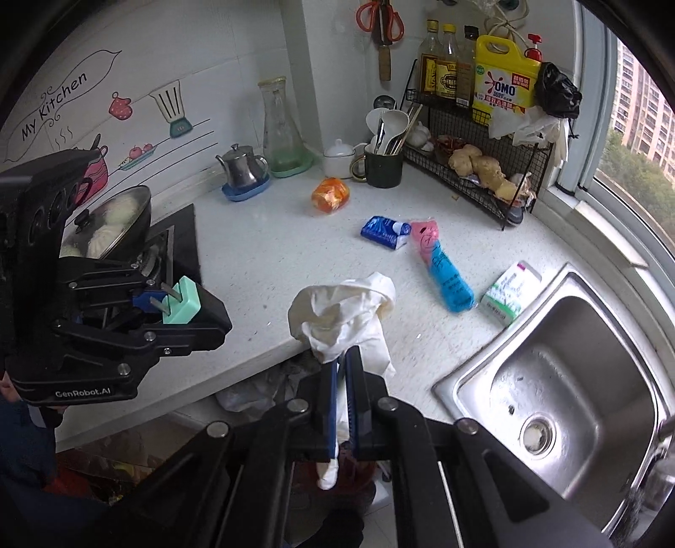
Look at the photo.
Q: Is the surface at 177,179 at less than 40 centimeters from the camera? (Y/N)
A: N
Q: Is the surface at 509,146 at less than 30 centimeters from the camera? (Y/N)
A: N
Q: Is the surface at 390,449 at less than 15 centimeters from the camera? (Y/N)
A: Y
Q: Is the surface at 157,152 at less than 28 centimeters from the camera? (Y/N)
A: N
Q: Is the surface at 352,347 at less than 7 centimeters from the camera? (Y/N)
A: N
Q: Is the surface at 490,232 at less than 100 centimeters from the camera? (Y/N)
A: Y
